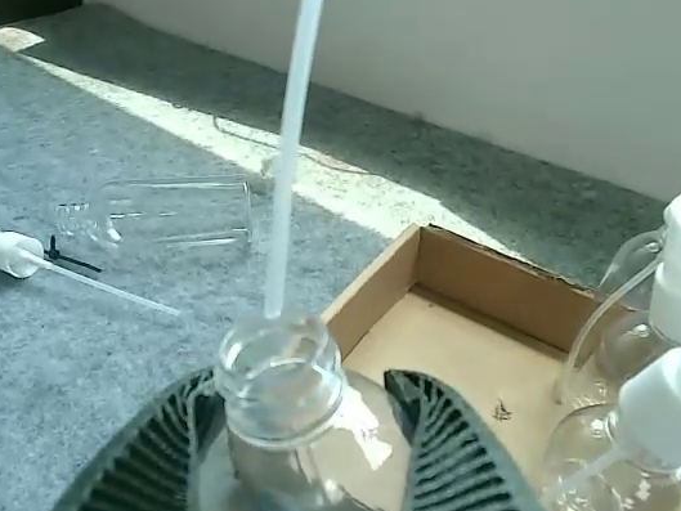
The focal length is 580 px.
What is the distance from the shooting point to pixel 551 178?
0.446 metres

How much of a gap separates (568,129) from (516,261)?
19.7 centimetres

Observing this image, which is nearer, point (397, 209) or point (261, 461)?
point (261, 461)

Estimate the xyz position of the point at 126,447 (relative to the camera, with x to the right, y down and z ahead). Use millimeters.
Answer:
(-34, 31, 92)

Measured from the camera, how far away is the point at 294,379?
0.369ft

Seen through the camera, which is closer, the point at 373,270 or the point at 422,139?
the point at 373,270

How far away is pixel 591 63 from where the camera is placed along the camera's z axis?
414 mm

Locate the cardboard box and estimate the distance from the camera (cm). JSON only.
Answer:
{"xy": [449, 321], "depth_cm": 31.4}

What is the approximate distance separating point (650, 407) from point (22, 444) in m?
0.238

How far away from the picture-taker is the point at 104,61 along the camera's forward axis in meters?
0.560

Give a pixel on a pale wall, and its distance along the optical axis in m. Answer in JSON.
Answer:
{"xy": [488, 45], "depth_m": 0.449}

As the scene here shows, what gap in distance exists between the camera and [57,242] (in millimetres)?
348

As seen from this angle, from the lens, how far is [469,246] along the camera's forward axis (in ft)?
1.002

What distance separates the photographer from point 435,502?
0.283 feet

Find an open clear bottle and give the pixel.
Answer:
(283, 379)

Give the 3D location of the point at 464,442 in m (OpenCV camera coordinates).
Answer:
(0.021, 0.031, 0.097)

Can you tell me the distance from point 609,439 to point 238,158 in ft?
1.126

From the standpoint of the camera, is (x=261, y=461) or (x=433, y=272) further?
(x=433, y=272)

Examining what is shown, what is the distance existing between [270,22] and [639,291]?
436 mm

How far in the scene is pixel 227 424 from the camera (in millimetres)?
112
